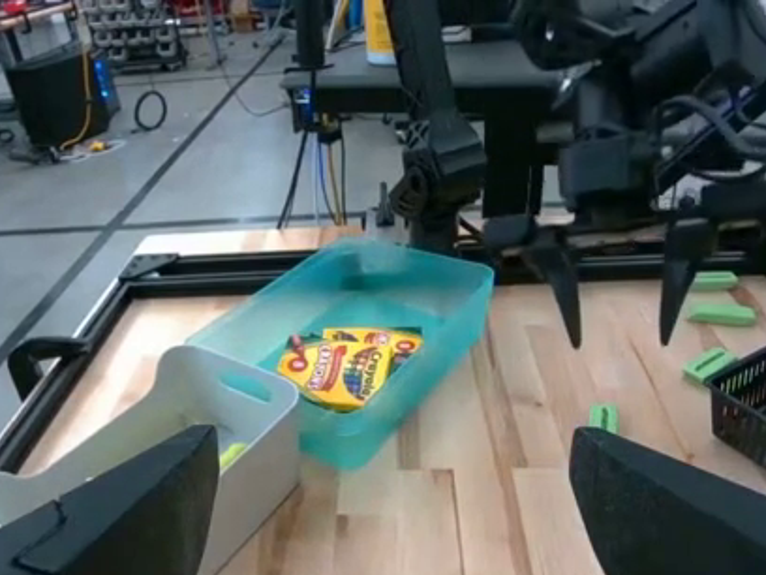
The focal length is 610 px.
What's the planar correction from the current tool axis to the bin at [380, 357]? 0.02 m to the right / 0.14 m down
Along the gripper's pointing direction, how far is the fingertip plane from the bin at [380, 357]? roughly 0.41 m
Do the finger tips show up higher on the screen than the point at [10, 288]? no
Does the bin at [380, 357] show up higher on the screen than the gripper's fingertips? yes
